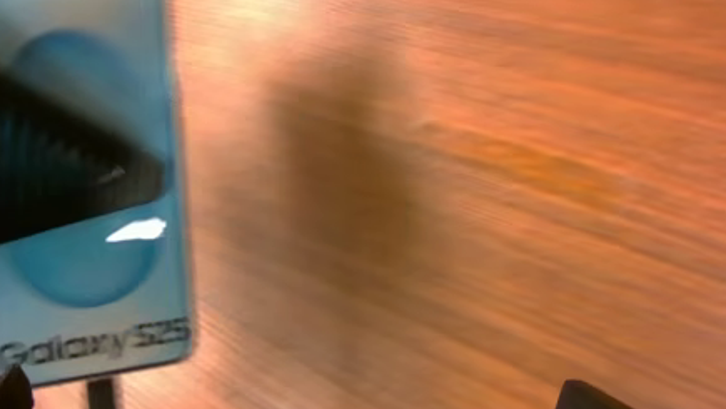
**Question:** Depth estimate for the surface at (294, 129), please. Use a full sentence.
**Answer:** The camera depth at the surface at (294, 129) is 27 cm.

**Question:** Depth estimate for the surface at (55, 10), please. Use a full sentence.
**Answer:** The camera depth at the surface at (55, 10) is 16 cm.

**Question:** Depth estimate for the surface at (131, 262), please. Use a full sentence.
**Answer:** The camera depth at the surface at (131, 262) is 18 cm.

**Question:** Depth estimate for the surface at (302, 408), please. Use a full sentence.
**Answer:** The camera depth at the surface at (302, 408) is 27 cm.

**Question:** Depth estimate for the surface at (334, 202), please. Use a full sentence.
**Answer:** The camera depth at the surface at (334, 202) is 26 cm.

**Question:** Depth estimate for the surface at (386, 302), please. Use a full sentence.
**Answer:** The camera depth at the surface at (386, 302) is 26 cm.

